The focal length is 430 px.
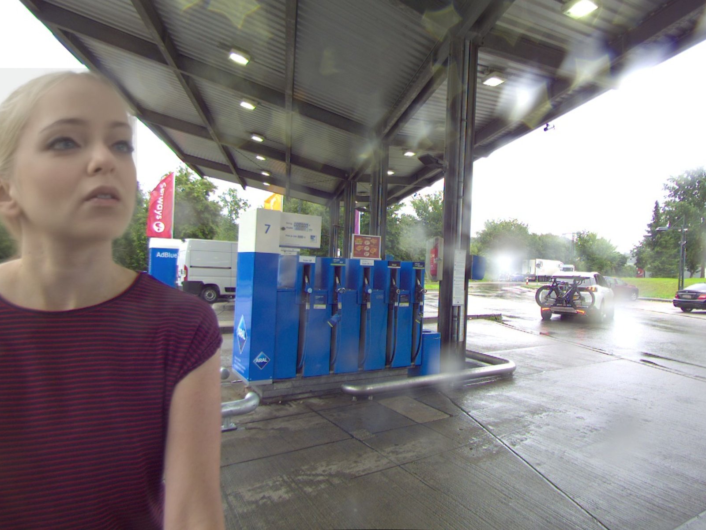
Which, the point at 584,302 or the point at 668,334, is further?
the point at 584,302

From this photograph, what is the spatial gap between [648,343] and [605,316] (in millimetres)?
5831

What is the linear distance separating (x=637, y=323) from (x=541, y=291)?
2.74 meters

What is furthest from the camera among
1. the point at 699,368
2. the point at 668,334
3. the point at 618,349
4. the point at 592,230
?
the point at 592,230

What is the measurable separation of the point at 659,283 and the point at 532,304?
31.7m

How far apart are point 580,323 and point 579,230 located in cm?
7210

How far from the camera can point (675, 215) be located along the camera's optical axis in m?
45.6

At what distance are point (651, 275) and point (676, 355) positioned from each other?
1575 inches

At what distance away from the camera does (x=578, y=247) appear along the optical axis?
73596 mm

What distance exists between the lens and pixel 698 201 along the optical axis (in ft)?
149

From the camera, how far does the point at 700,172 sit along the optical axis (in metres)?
44.7

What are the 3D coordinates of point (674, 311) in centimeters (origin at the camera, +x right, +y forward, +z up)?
(1447, 1705, -188)

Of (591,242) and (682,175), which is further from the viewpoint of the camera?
(591,242)

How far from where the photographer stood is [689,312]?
17.0m

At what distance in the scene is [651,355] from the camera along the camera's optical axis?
288 inches

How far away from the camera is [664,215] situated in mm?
46339

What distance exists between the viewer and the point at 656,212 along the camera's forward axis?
42797 millimetres

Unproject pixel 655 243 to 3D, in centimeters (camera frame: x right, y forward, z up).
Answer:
(3364, 4221, 216)

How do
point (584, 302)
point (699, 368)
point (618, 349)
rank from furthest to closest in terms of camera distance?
1. point (584, 302)
2. point (618, 349)
3. point (699, 368)

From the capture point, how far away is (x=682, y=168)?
147 feet

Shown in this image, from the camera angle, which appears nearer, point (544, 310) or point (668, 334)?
point (668, 334)

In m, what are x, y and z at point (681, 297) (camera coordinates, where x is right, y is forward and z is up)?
(16.37, 18.86, -1.46)

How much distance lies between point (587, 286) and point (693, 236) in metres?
47.9
